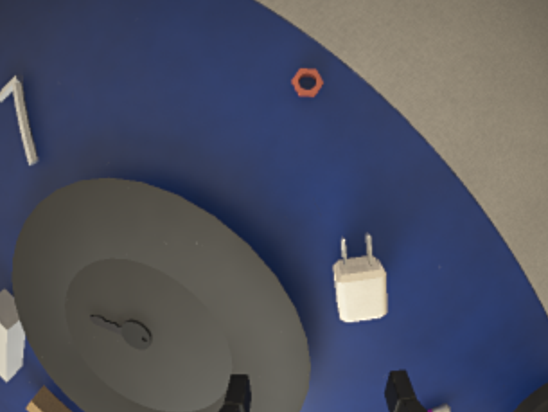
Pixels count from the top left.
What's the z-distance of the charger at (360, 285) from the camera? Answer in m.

0.135 m

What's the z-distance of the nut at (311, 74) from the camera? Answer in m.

0.135 m

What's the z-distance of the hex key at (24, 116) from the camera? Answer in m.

0.152 m

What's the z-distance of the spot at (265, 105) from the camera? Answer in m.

0.146 m

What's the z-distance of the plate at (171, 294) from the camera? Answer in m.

0.169 m

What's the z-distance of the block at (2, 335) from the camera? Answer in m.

0.169 m

